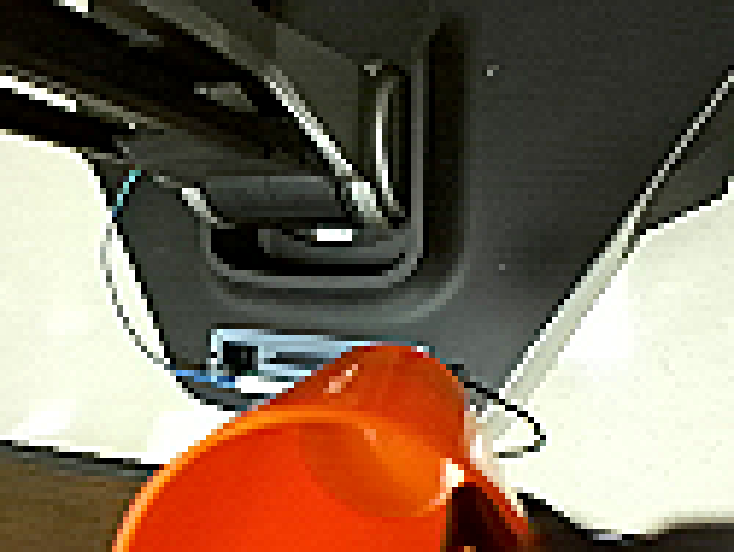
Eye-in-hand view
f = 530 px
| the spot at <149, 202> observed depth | 22.5 in. |
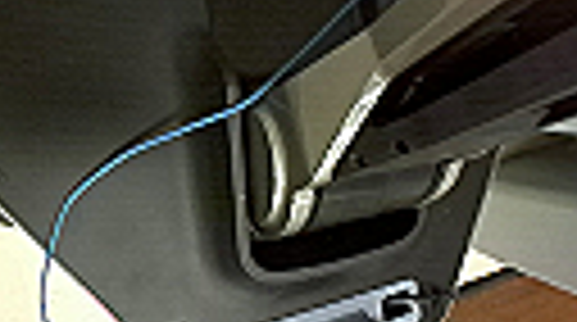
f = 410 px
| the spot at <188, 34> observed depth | 13.6 in. |
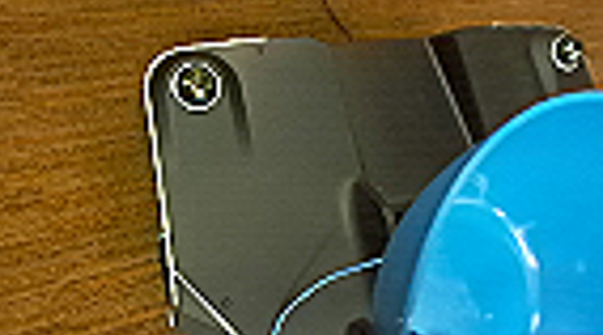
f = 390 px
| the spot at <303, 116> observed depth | 17.9 in. |
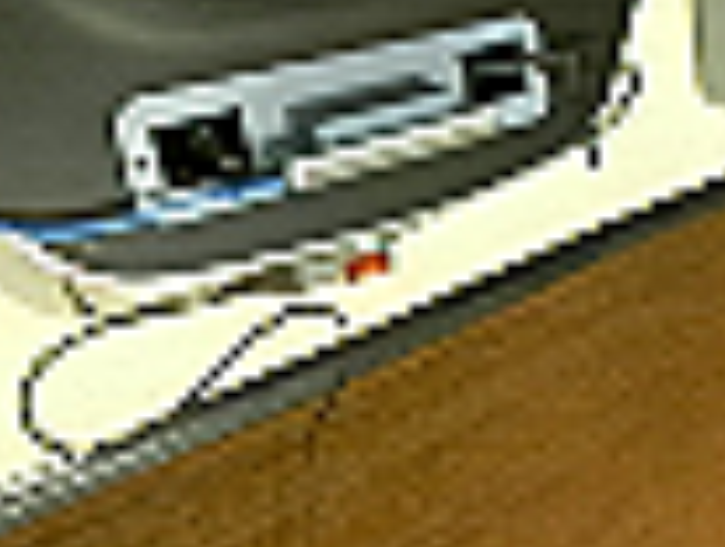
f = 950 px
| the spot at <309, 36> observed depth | 17.5 in. |
